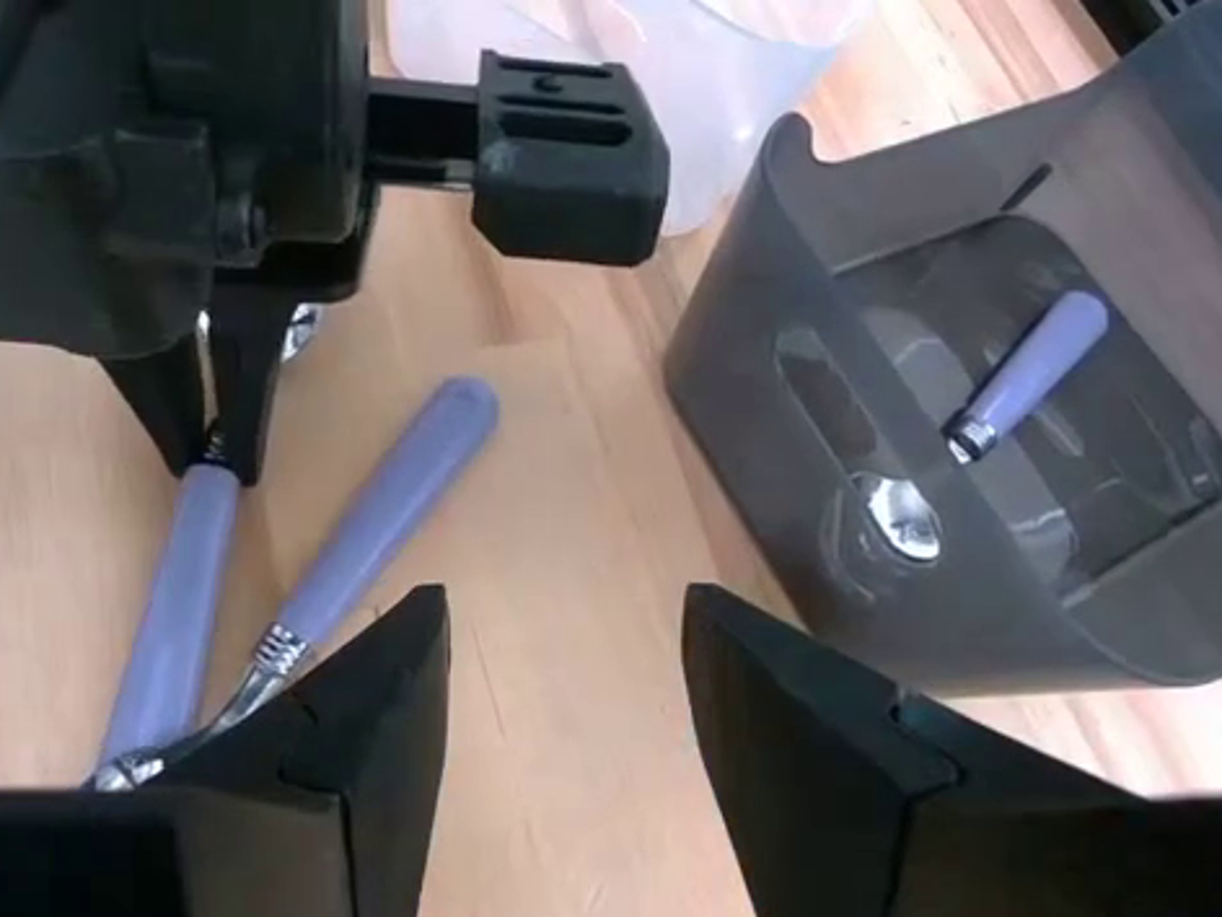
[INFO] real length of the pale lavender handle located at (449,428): 8.4 cm.
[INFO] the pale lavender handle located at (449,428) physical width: 1.7 cm.
